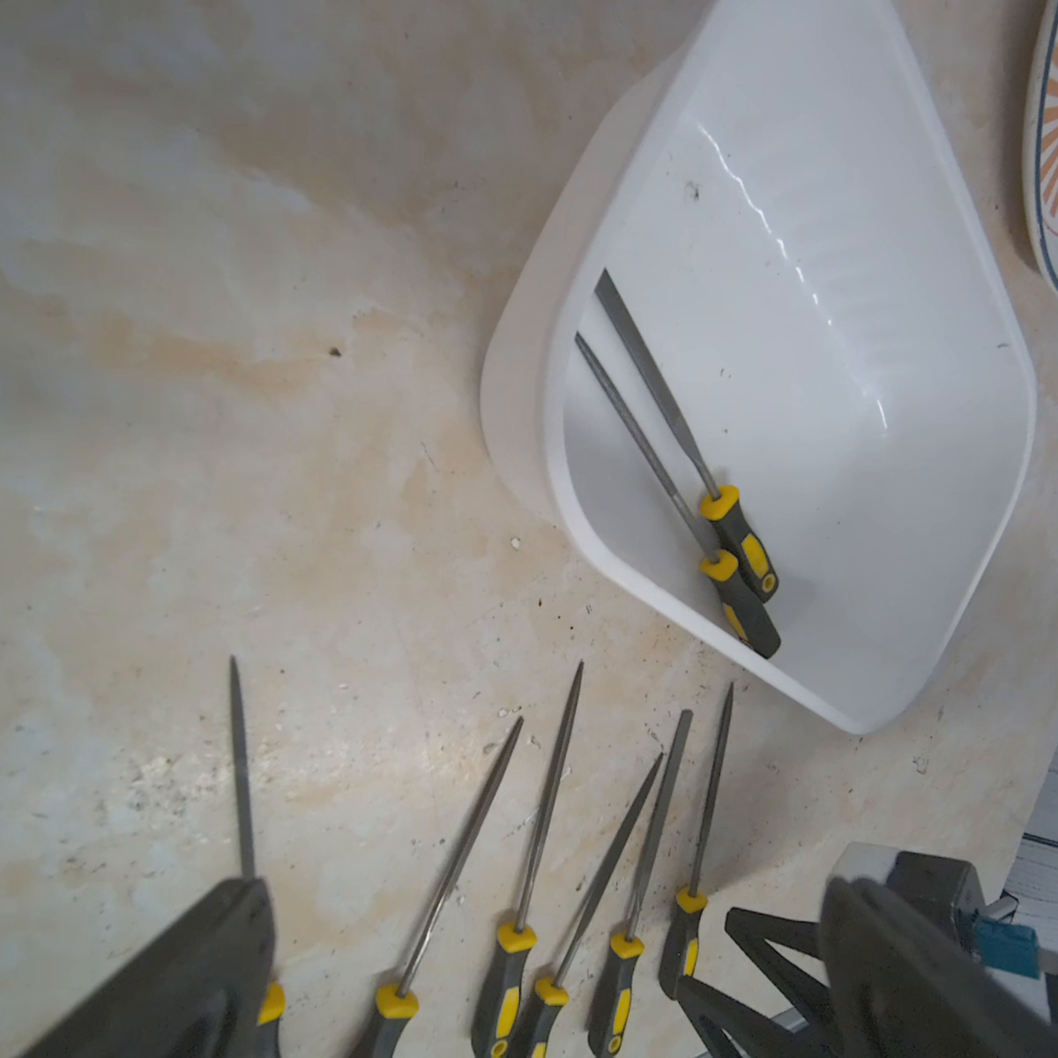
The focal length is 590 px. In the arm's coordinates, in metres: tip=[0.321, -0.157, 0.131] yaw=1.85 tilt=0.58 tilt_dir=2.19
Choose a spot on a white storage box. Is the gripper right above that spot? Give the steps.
White storage box: pixel (808, 368)
Where the gripper would land: (333, 629)
Gap right in the image: about 0.209 m
Gap up in the image: about 0.073 m
Image right, in the arm's axes = (cos(yaw), sin(yaw)) = (cos(1.85), sin(1.85)) = (-0.276, 0.961)
Image up, in the arm's axes = (-sin(yaw), cos(yaw)) = (-0.961, -0.276)
Move = gap right * image right + gap up * image up = 0.209 * (-0.276, 0.961) + 0.073 * (-0.961, -0.276) = (-0.128, 0.181) m
New position = tip + move = (0.321, -0.157) + (-0.128, 0.181) = (0.193, 0.024) m
Length of the move = sqrt((-0.128)^2 + 0.181^2) = 0.222 m
Lined up (within 0.02 m)? 0.222 >= 0.02, so no
